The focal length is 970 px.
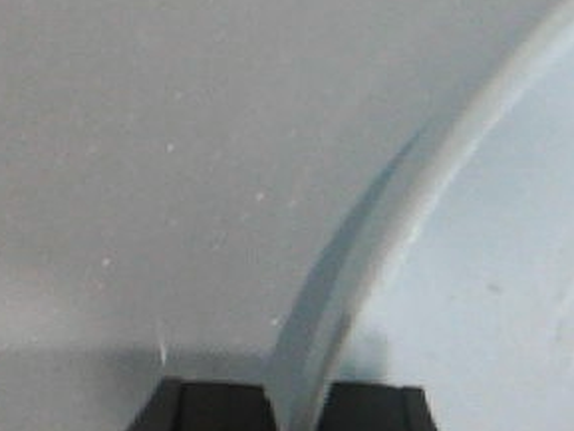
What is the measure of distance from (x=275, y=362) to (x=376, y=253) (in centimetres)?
2.7

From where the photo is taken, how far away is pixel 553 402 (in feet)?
0.494

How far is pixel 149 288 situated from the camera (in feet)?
0.485

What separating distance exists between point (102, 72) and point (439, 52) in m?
0.048

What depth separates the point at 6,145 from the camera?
13.8 cm

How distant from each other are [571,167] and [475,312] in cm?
2.5

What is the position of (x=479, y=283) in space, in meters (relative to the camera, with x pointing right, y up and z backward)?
(0.028, -0.010, -0.141)

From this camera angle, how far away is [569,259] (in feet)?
0.473

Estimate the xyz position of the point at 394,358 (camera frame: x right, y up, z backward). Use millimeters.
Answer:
(16, -21, -140)

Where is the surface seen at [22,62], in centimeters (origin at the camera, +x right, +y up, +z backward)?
(-3.6, 2.1, -13.4)

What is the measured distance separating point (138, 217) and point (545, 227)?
60 mm

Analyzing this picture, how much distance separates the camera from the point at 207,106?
140mm

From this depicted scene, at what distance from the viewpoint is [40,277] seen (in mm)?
145

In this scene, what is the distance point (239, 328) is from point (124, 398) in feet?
0.070

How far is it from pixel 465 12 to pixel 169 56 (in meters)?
0.043

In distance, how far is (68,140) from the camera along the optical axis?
13.9 centimetres

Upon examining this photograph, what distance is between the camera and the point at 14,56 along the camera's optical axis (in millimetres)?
134

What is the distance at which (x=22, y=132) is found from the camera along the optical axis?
0.137 metres
